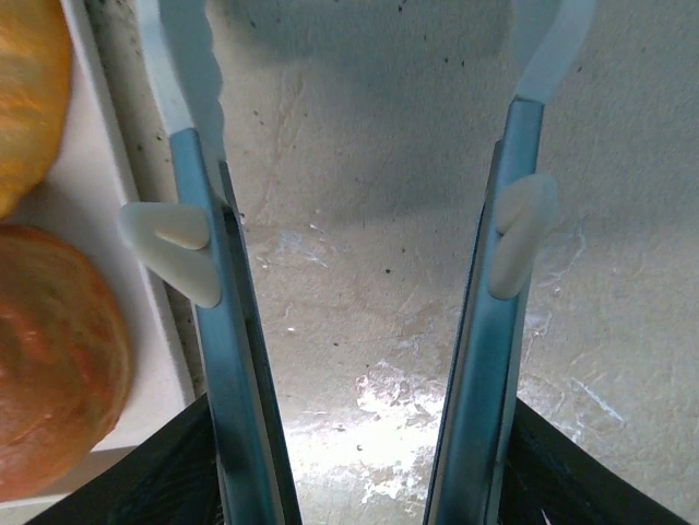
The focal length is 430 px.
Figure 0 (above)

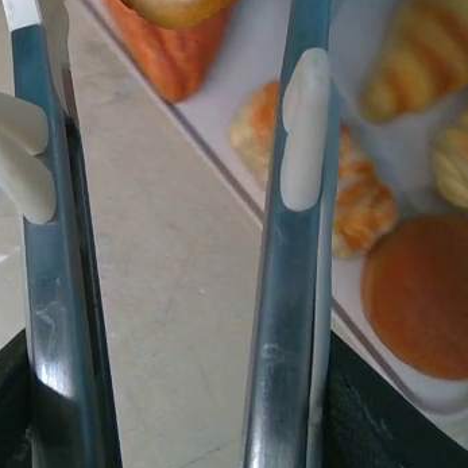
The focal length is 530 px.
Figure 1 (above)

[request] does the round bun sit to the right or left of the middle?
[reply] right
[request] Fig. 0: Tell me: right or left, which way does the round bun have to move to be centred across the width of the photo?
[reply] right
